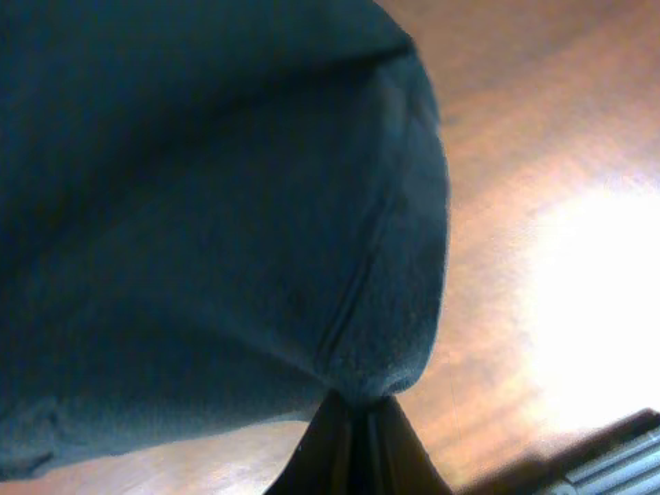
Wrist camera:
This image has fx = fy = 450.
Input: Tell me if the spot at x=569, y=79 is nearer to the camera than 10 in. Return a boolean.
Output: false
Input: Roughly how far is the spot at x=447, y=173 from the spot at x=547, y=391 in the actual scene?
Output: 8.6 in
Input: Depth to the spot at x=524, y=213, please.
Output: 14.7 in
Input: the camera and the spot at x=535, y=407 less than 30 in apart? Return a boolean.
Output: true
